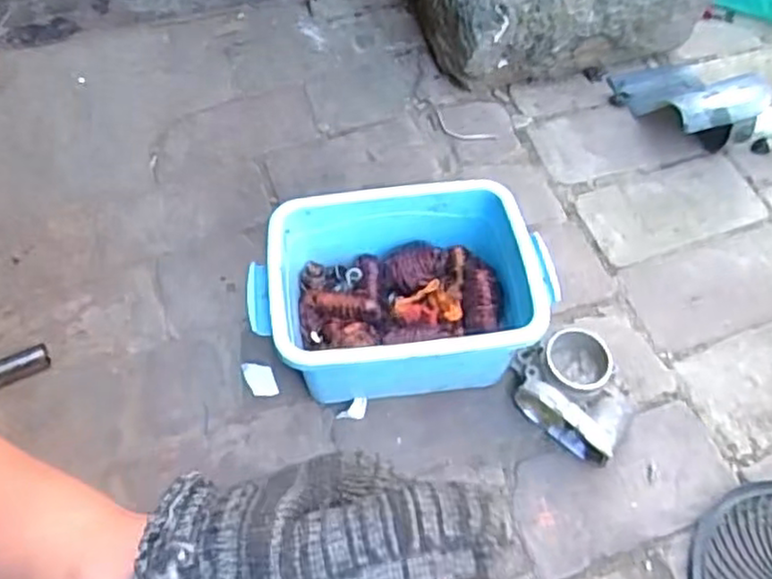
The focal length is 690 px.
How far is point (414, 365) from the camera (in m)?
0.674
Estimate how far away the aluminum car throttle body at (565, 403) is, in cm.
73.1
